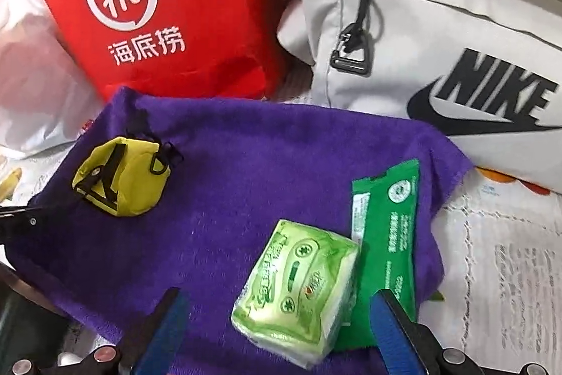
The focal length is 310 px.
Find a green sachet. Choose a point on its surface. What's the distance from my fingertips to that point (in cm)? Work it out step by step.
Where the fingertips would meet: pixel (282, 297), depth ≈ 12.9 cm
Green sachet: pixel (294, 302), depth ≈ 16.1 cm
Ahead = object depth - fingertip depth = 16.1 - 12.9 = 3.2 cm
Right of the fingertips ≈ 0.7 cm
Down from the fingertips ≈ 1.2 cm
Distance = sqrt(ahead^2 + right^2 + down^2) = sqrt(3.2^2 + 0.7^2 + 1.2^2) = 3.5 cm
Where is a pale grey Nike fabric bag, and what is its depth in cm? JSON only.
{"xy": [441, 30], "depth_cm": 15.8}
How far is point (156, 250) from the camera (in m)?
0.223
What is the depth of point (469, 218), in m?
0.200
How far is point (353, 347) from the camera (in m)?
0.151
